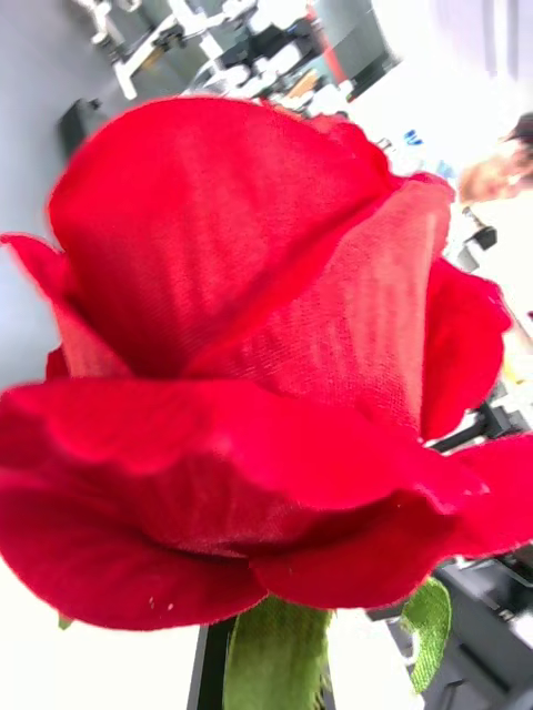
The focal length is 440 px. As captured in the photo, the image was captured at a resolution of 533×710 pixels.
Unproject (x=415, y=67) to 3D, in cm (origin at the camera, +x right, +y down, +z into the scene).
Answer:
(196.9, -375.2, 559.1)

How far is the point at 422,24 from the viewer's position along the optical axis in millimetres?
5014

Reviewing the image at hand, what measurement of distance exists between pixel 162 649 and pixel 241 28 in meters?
2.741

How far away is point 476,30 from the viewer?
4295 mm

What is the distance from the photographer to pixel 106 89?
3430 millimetres

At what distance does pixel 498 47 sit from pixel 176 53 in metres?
3.391

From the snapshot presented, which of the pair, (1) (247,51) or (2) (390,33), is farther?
(2) (390,33)

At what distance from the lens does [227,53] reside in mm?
2283

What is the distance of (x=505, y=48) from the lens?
13.269 feet

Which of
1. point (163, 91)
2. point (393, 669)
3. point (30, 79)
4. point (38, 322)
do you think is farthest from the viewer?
point (163, 91)

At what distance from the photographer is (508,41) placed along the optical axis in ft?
13.069

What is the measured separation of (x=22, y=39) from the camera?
8.782ft

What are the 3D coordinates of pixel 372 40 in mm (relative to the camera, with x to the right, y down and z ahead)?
(1424, -4147, 5656)

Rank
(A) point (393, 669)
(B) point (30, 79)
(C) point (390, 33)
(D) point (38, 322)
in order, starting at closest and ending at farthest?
1. (A) point (393, 669)
2. (D) point (38, 322)
3. (B) point (30, 79)
4. (C) point (390, 33)

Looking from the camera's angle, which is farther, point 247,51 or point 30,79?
point 30,79

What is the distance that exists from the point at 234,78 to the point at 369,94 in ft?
14.471

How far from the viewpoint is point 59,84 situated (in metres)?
2.795

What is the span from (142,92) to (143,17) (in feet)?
2.086

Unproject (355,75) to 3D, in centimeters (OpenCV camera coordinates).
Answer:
(125.7, -383.9, 591.1)

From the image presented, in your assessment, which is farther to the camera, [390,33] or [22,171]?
[390,33]

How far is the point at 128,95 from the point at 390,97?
3.659 meters

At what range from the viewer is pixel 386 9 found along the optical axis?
5.361m

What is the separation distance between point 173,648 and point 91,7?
4.806 metres
